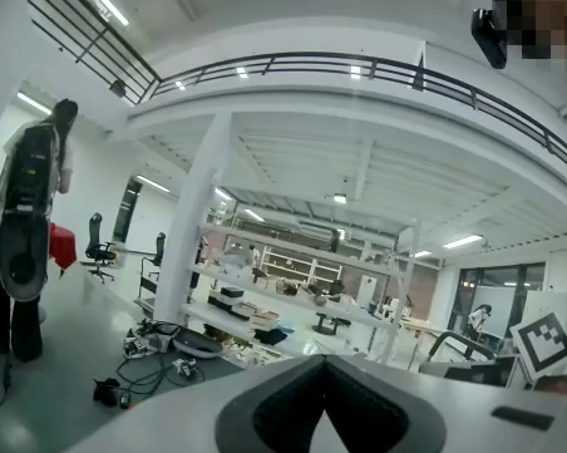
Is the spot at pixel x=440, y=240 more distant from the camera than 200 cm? yes
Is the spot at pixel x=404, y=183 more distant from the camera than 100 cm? yes
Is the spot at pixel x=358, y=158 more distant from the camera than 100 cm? yes
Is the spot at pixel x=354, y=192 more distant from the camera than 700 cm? no
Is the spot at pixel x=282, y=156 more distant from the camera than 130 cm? yes
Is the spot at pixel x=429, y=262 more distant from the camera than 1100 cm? no
